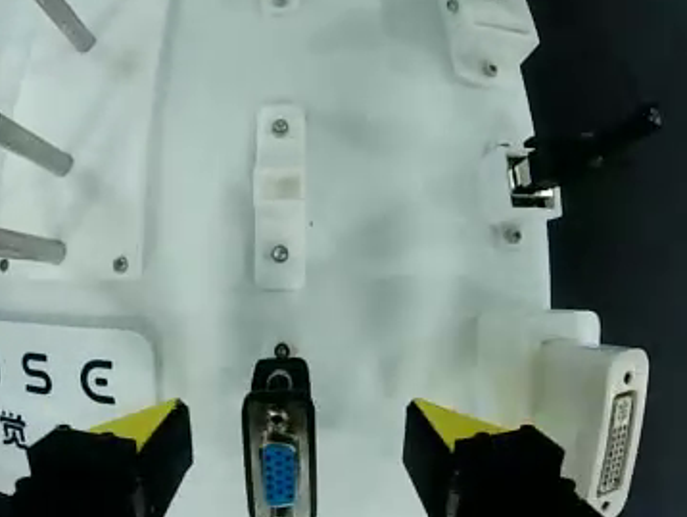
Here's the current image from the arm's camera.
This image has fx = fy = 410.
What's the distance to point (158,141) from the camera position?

0.120 m

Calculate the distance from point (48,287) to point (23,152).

0.048 m

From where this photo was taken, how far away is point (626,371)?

0.073 m

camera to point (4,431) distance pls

0.104 m

